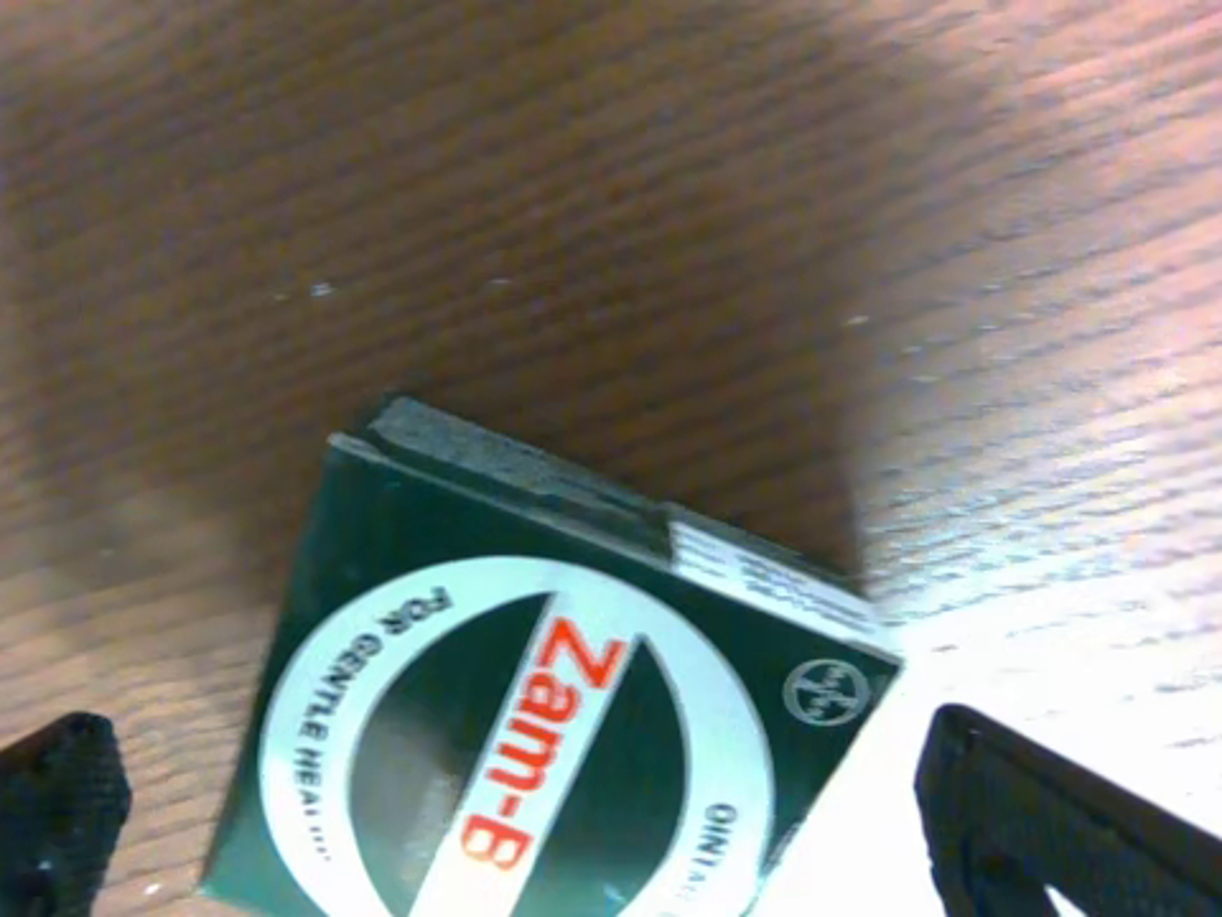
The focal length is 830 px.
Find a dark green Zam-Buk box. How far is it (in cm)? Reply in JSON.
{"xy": [576, 678], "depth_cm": 8.5}
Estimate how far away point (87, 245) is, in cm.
10.7
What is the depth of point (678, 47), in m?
0.093
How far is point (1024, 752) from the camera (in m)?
0.078
